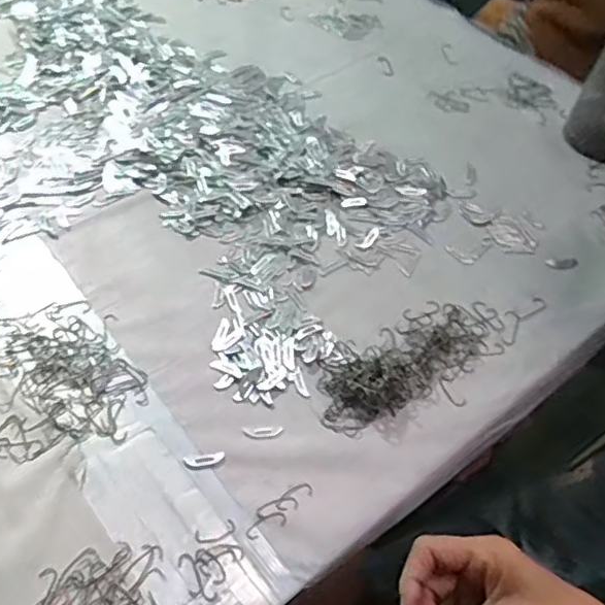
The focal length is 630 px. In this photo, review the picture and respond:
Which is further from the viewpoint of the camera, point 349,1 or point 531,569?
point 349,1

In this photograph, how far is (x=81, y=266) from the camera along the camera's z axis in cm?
68.0

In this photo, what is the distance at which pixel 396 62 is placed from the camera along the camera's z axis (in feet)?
3.162

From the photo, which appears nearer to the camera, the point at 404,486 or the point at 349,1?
the point at 404,486

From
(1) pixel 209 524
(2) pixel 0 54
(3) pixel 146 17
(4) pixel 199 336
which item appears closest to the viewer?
(1) pixel 209 524

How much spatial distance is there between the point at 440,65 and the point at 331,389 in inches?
23.77

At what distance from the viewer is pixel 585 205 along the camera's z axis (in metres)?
0.846

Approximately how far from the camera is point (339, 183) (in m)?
0.790

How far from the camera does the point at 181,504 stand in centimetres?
53.5

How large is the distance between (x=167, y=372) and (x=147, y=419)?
2.15 inches

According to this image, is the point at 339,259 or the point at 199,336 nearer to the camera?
the point at 199,336

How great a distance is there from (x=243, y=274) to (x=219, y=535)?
0.938 feet

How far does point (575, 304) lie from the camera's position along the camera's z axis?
75.7 cm

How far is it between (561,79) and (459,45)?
15.6 cm

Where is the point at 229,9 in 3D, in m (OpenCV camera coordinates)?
(-0.118, -0.462, 1.020)

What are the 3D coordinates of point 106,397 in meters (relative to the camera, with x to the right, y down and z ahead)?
(-0.187, 0.090, 0.586)

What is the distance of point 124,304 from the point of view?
2.154 feet

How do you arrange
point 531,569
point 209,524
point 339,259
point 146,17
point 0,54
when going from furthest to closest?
1. point 146,17
2. point 0,54
3. point 339,259
4. point 209,524
5. point 531,569

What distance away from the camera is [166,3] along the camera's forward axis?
3.316 feet

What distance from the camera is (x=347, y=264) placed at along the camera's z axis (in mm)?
729

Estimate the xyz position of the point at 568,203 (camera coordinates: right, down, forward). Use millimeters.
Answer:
(336, -125, 852)

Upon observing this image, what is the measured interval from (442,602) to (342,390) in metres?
0.245

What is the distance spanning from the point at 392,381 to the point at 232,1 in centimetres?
72.3
